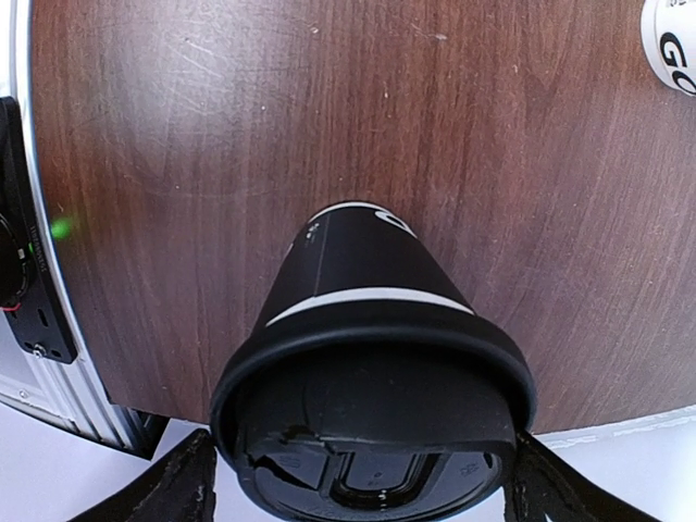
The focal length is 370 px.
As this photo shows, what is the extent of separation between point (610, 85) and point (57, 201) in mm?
318

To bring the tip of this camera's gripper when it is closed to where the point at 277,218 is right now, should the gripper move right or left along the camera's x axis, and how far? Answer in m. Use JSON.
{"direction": "left", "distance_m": 0.039}

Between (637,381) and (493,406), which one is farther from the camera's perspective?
(637,381)

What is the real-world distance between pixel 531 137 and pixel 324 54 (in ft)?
0.342

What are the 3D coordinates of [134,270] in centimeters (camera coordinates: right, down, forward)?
(-13.1, 0.7, 19.4)

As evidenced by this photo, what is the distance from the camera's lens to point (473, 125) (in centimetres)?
15.7

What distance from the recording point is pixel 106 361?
0.757 feet

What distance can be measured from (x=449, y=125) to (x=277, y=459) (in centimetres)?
14.9

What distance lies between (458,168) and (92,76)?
0.193 metres

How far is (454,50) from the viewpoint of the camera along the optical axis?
14.2 centimetres

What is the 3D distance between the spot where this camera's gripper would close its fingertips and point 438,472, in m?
0.026

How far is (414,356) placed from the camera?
73mm

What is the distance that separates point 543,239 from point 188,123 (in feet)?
0.630

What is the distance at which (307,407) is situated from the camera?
2.57 inches

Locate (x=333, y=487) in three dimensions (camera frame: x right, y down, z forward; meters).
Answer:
(-0.005, 0.055, 0.077)

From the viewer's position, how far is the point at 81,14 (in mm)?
125

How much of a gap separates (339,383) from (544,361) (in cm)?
21.2

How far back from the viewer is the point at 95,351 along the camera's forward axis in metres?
0.227

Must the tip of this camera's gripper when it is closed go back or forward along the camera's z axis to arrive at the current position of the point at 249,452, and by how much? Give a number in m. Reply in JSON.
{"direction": "back", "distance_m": 0.023}

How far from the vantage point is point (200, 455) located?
3.20 inches

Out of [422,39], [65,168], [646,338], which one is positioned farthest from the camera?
[646,338]

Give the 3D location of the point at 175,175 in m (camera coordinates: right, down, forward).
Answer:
(-0.090, -0.042, 0.168)

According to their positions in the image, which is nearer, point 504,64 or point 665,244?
point 504,64

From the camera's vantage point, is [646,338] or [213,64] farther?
[646,338]

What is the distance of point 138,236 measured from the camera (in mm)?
184

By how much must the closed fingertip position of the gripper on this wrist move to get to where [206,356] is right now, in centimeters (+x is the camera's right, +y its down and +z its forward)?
(-9.8, 0.9, 13.1)

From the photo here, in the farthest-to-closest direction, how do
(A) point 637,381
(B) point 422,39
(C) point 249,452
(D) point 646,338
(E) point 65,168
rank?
1. (A) point 637,381
2. (D) point 646,338
3. (E) point 65,168
4. (B) point 422,39
5. (C) point 249,452
